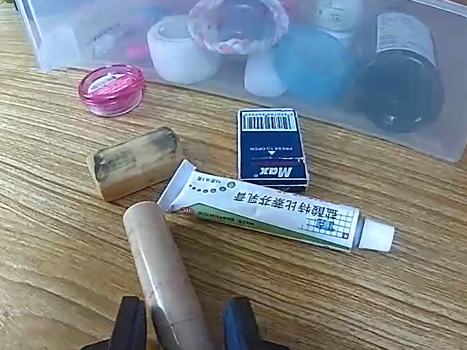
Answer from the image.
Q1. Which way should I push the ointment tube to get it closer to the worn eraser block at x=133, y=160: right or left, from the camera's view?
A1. left

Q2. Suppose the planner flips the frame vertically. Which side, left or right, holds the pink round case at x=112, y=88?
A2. left

